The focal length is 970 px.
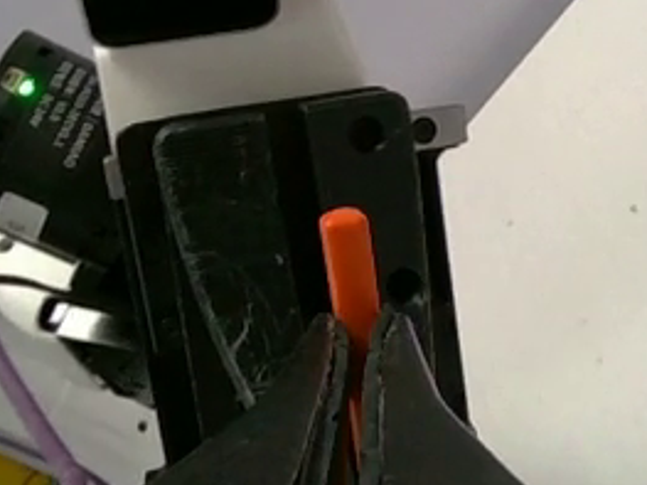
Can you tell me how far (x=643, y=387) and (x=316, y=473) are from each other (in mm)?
467

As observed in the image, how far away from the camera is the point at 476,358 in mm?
654

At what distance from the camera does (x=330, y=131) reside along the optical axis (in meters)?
0.196

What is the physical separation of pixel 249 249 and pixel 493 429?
0.446 metres

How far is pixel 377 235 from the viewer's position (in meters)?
0.193

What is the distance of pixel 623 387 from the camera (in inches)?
20.77

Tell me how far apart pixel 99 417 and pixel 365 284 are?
42.4 centimetres

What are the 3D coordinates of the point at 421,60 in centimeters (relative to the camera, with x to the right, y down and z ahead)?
(8.6, -15.8, 83.4)

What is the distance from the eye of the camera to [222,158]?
0.632 ft

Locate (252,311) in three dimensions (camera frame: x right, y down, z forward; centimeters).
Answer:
(-1.3, 1.3, 18.8)

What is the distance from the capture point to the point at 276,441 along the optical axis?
0.308ft

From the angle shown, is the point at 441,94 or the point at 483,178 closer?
the point at 483,178

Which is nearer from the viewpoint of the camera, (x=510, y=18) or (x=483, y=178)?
(x=483, y=178)

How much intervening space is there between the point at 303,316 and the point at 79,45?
0.647 metres

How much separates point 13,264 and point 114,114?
0.524ft

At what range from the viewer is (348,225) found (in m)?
0.138

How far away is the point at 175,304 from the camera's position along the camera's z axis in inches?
8.03

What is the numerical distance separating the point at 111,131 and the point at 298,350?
108 millimetres

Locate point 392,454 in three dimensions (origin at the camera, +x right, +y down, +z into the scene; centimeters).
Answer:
(0.7, 2.0, 9.0)

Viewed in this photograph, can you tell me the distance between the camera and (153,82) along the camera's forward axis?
216mm
